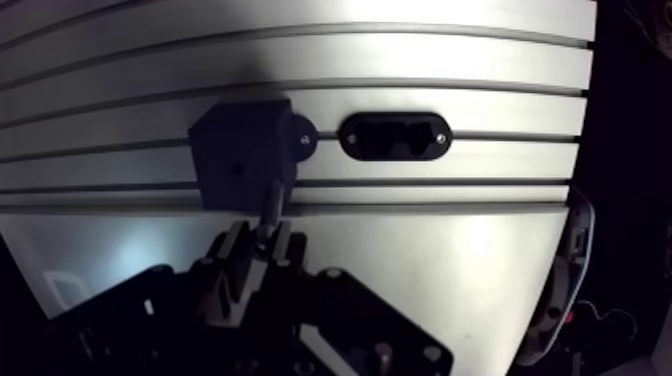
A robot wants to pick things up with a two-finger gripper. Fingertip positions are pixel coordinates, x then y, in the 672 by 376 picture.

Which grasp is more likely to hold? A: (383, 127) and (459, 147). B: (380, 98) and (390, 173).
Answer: B

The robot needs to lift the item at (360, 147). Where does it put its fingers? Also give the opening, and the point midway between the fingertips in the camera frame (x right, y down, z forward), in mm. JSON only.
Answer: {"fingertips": [[387, 94], [411, 177]], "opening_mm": 85, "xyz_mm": [62, -56, 342]}

